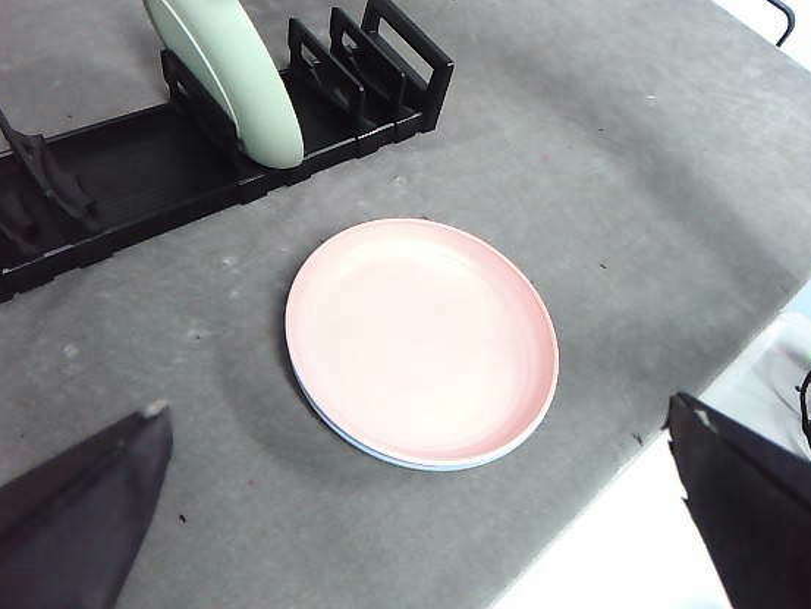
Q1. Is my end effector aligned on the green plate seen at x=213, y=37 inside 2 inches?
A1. No

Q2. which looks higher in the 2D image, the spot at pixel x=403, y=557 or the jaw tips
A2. The jaw tips

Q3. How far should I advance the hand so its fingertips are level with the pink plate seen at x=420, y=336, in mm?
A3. 349 millimeters

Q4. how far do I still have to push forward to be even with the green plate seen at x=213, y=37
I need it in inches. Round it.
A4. 13 inches

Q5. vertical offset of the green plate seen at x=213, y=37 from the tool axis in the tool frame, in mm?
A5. Up: 54 millimeters

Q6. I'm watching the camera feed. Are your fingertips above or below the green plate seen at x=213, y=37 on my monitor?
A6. Below

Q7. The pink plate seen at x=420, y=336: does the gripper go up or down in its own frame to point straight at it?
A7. Down

